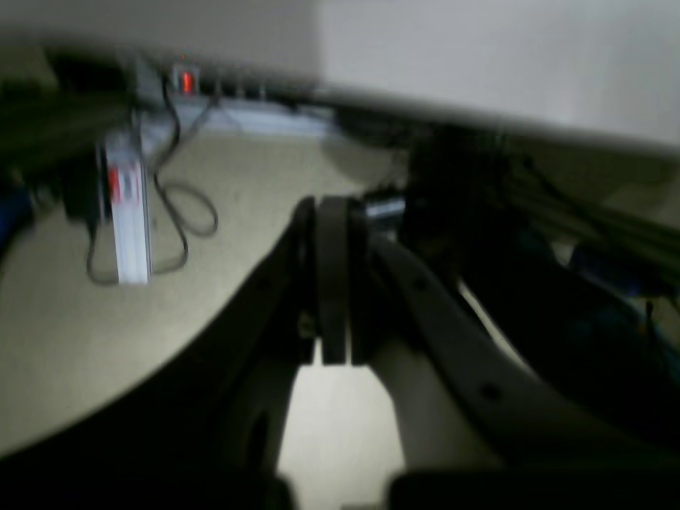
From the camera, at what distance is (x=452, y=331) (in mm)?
69

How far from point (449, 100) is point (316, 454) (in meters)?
1.321

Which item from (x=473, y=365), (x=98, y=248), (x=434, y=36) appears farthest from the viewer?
(x=98, y=248)

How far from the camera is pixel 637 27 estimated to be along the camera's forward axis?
179mm

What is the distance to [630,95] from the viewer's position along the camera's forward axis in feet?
0.627

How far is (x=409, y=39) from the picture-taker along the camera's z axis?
0.155 meters

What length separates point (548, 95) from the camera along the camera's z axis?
180mm

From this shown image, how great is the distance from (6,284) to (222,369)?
110.4 cm

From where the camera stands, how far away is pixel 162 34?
132 mm

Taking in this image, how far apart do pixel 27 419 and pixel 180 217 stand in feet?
2.183

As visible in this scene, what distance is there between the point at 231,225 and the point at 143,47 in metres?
0.835

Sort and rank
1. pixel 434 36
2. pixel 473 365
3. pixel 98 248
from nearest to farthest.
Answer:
pixel 473 365
pixel 434 36
pixel 98 248

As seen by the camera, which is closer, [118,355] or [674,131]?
[674,131]

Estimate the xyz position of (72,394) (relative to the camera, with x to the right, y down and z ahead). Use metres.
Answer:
(-0.683, 0.356, 0.991)

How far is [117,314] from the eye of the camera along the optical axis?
3.126 feet

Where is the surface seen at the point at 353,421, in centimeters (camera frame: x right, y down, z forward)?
(4.2, 53.7, 124.8)

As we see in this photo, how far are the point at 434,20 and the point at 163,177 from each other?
837 mm

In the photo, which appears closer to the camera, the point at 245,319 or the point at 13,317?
the point at 245,319

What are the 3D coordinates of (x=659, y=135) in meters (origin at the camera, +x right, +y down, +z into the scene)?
(0.173, -0.064, 0.206)

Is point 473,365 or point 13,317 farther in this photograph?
point 13,317

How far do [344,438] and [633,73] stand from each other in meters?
1.289

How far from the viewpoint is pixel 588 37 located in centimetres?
17.4

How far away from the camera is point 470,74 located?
16.6 cm
